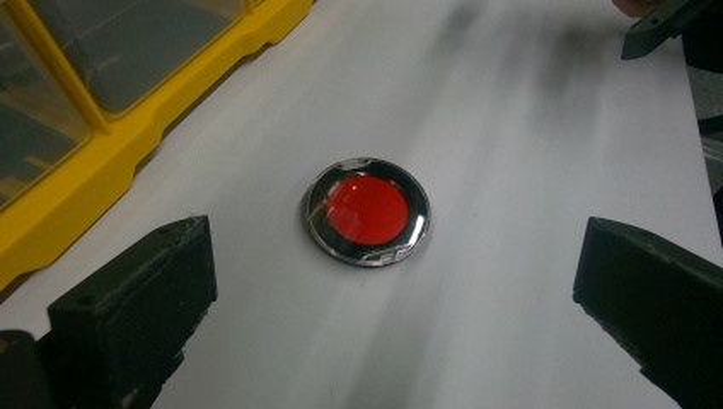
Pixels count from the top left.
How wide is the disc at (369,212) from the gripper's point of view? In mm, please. 63 mm wide.
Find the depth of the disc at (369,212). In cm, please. Roughly 18.7 cm.
